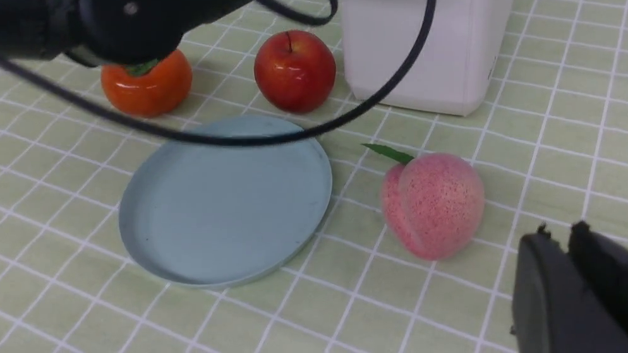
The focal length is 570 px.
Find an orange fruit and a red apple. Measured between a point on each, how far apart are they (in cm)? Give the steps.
Orange fruit: pixel (147, 84), depth ≈ 56.9 cm
Red apple: pixel (294, 70), depth ≈ 53.4 cm
Gap in the image plane ≈ 14.8 cm
Depth gap = 56.9 − 53.4 = 3.5 cm
Total distance = √(gap in the image plane² + depth gap²) = √(14.8² + 3.5²) = 15.2 cm
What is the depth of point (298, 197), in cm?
50.3
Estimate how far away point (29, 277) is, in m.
0.491
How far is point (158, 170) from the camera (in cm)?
54.0
